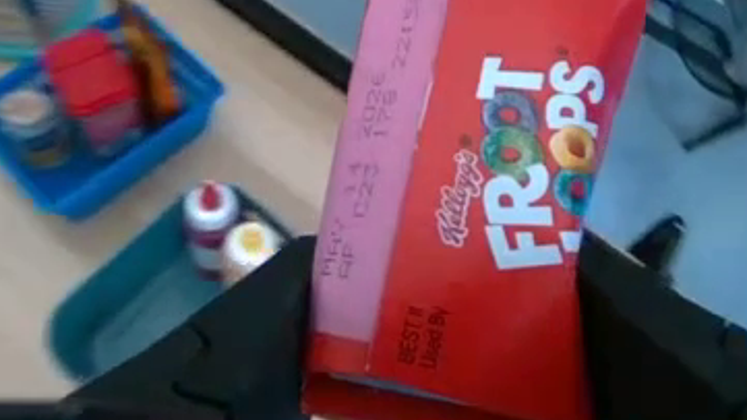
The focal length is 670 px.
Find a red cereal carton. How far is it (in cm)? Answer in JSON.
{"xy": [501, 30], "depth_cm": 9.5}
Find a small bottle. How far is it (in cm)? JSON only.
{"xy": [212, 199], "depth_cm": 40.9}
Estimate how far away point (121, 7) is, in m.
0.465
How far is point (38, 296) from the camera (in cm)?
46.4
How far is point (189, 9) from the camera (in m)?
0.606
